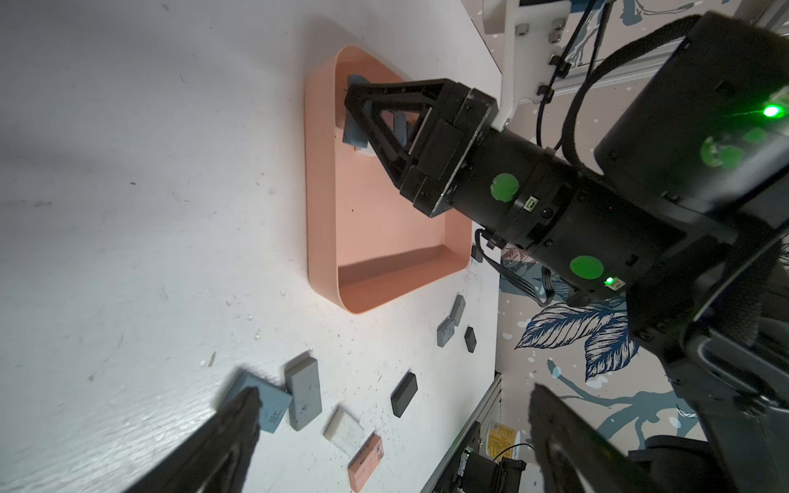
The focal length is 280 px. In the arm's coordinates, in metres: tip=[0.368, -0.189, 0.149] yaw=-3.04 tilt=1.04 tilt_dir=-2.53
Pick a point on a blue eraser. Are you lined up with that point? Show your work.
Blue eraser: pixel (275, 399)
Where the gripper would land if lowered vertically: (213, 326)
Gap right in the picture ≈ 0.035 m
Gap up in the picture ≈ -0.057 m
Picture right, in the arm's axes = (cos(yaw), sin(yaw)) = (cos(-3.04), sin(-3.04)) = (-0.995, -0.101)
Picture up, in the arm's axes = (-sin(yaw), cos(yaw)) = (0.101, -0.995)
Move = gap right × picture right + gap up × picture up = 0.035 × (-0.995, -0.101) + (-0.057) × (0.101, -0.995) = (-0.041, 0.053) m
New position = tip + move = (0.368, -0.189) + (-0.041, 0.053) = (0.327, -0.136) m
Distance to move = √((-0.041)² + 0.053²) = 0.067 m
Lined up (within 0.02 m)? 0.067 ≥ 0.02, so no
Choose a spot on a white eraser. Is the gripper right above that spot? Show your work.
White eraser: pixel (343, 432)
Where the gripper would land if lowered vertically: (213, 326)
Gap right in the picture ≈ 0.103 m
Gap up in the picture ≈ -0.119 m
Picture right, in the arm's axes = (cos(yaw), sin(yaw)) = (cos(-3.04), sin(-3.04)) = (-0.995, -0.101)
Picture up, in the arm's axes = (-sin(yaw), cos(yaw)) = (0.101, -0.995)
Move = gap right × picture right + gap up × picture up = 0.103 × (-0.995, -0.101) + (-0.119) × (0.101, -0.995) = (-0.115, 0.108) m
New position = tip + move = (0.368, -0.189) + (-0.115, 0.108) = (0.253, -0.081) m
Distance to move = √((-0.115)² + 0.108²) = 0.158 m
Lined up (within 0.02 m)? 0.158 ≥ 0.02, so no
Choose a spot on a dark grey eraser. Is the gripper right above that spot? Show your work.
Dark grey eraser: pixel (407, 389)
Where the gripper would land if lowered vertically: (213, 326)
Gap right in the picture ≈ 0.214 m
Gap up in the picture ≈ -0.130 m
Picture right, in the arm's axes = (cos(yaw), sin(yaw)) = (cos(-3.04), sin(-3.04)) = (-0.995, -0.101)
Picture up, in the arm's axes = (-sin(yaw), cos(yaw)) = (0.101, -0.995)
Move = gap right × picture right + gap up × picture up = 0.214 × (-0.995, -0.101) + (-0.130) × (0.101, -0.995) = (-0.226, 0.108) m
New position = tip + move = (0.368, -0.189) + (-0.226, 0.108) = (0.142, -0.081) m
Distance to move = √((-0.226)² + 0.108²) = 0.250 m
Lined up (within 0.02 m)? 0.250 ≥ 0.02, so no
